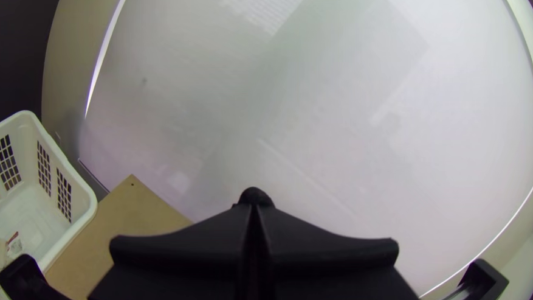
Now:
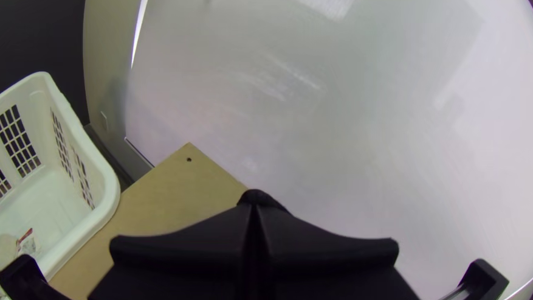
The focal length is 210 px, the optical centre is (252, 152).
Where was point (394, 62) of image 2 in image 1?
[253, 132]
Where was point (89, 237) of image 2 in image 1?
[84, 229]
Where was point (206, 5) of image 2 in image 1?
[145, 80]
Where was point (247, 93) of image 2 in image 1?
[167, 143]
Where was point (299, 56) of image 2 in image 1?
[198, 125]
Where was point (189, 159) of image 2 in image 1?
[132, 184]
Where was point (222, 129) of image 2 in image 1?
[152, 164]
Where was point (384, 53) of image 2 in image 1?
[247, 127]
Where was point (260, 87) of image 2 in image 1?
[175, 141]
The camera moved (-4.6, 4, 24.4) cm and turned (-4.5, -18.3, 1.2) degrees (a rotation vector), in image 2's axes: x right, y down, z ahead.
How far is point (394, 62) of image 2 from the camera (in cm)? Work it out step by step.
In image 1: (253, 132)
Lens distortion: too large to triangulate
Depth by eye ≈ 23.2 cm
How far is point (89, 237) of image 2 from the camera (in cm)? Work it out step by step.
In image 1: (84, 229)
Lens distortion: too large to triangulate
Depth by eye ≈ 16.6 cm
